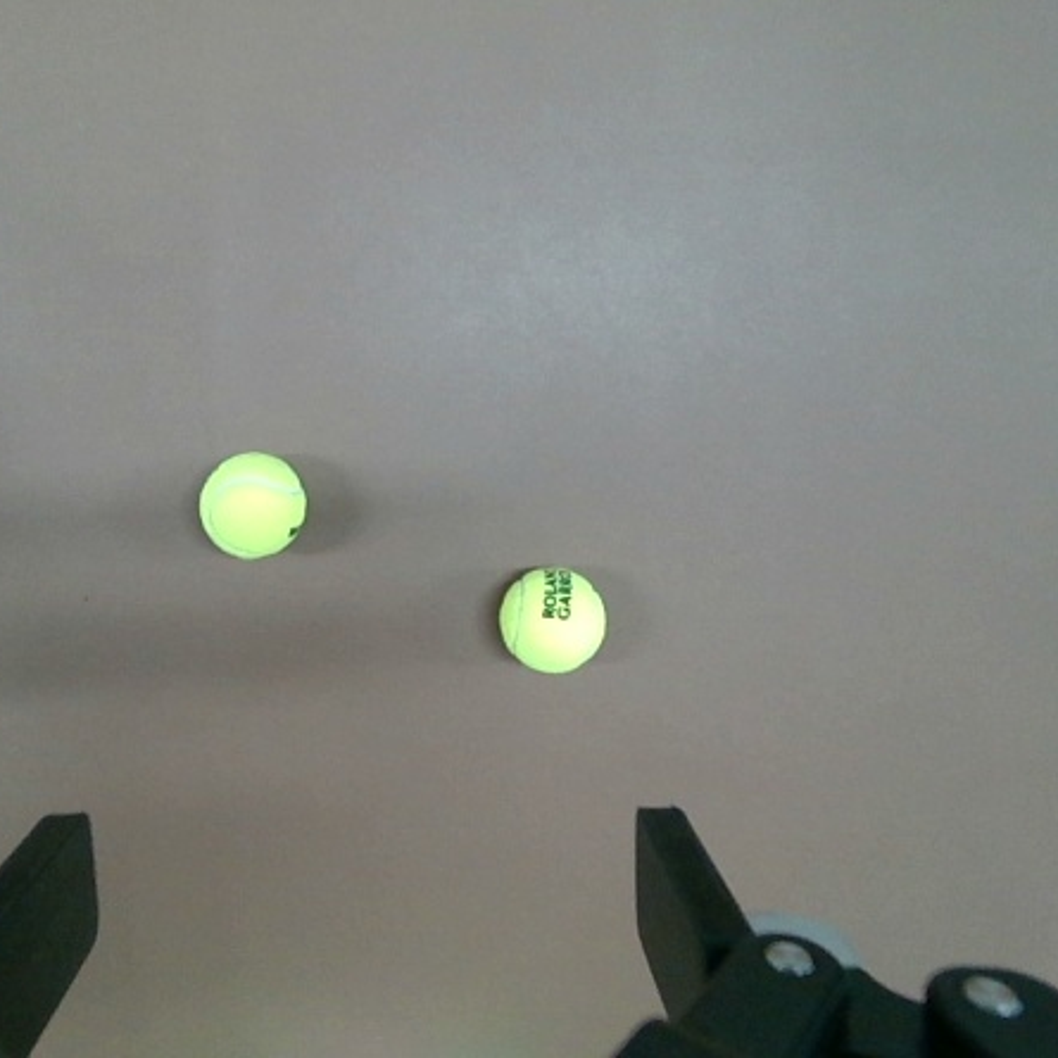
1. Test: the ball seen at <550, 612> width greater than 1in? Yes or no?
yes
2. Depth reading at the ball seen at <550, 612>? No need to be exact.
23in.
